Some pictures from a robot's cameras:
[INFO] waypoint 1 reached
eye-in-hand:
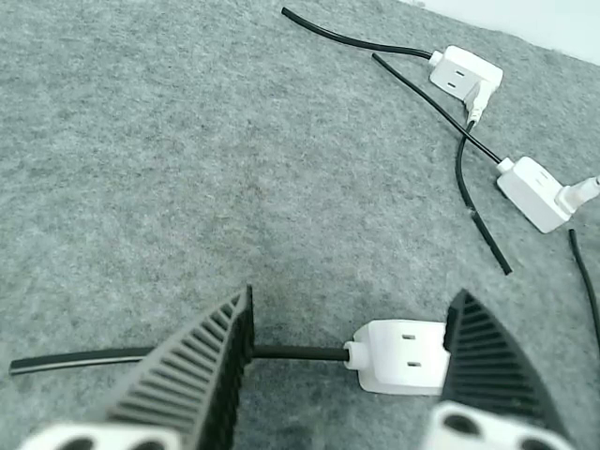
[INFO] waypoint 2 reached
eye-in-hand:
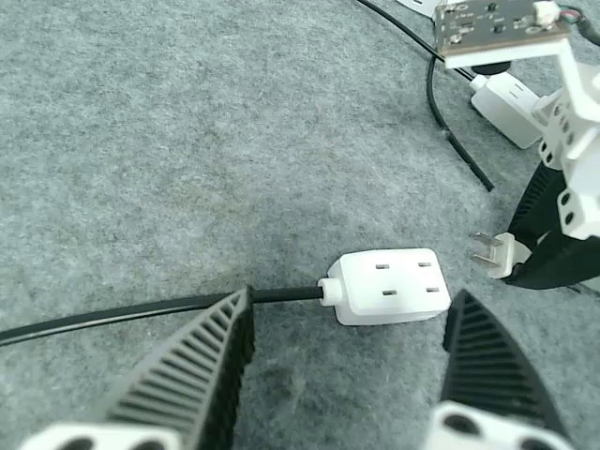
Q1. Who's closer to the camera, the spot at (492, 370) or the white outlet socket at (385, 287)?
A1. Measured from the camera, the closer of the spot at (492, 370) and the white outlet socket at (385, 287) is the spot at (492, 370).

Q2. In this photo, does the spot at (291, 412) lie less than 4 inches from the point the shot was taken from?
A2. nope

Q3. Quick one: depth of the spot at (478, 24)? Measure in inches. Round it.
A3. The distance between the lens and the spot at (478, 24) is 6 inches.

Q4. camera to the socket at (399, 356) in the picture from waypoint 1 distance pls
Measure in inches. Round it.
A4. The distance from the camera to the socket at (399, 356) in the picture from waypoint 1 is 7 inches.

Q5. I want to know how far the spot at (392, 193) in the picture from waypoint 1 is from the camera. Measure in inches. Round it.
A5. The spot at (392, 193) in the picture from waypoint 1 lies at roughly 10 inches from the camera.

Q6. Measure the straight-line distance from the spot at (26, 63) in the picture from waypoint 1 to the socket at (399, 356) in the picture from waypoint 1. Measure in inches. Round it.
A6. The segment joining the spot at (26, 63) in the picture from waypoint 1 and the socket at (399, 356) in the picture from waypoint 1 has a length of 9 inches.

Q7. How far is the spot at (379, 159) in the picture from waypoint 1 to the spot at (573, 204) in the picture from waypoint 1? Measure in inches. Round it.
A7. The spot at (573, 204) in the picture from waypoint 1 lies at a distance from the spot at (379, 159) in the picture from waypoint 1 of about 5 inches.

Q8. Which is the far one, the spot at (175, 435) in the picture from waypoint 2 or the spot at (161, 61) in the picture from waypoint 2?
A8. Depth comparison of the spot at (175, 435) in the picture from waypoint 2 and the spot at (161, 61) in the picture from waypoint 2: the farther is the spot at (161, 61) in the picture from waypoint 2.

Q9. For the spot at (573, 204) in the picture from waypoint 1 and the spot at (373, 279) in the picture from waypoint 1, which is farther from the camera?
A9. For the spot at (573, 204) in the picture from waypoint 1 versus the spot at (373, 279) in the picture from waypoint 1, the deeper object is the spot at (573, 204) in the picture from waypoint 1.

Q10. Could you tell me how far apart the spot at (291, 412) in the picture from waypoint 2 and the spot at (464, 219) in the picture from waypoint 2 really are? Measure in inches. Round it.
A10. The actual distance between the spot at (291, 412) in the picture from waypoint 2 and the spot at (464, 219) in the picture from waypoint 2 is close to 6 inches.

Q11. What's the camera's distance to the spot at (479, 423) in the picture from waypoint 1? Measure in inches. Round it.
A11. The spot at (479, 423) in the picture from waypoint 1 lies at roughly 3 inches from the camera.

